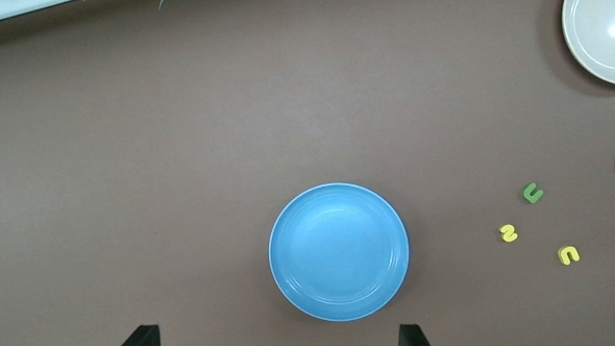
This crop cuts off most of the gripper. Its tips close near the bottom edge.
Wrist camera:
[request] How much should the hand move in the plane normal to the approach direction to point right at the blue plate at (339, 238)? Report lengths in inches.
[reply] The in-plane displacement from the gripper axis to the blue plate at (339, 238) amounts to 2.2 in right and 2.3 in down.
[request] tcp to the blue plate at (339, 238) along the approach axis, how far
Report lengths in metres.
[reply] Looks like 0.421 m.
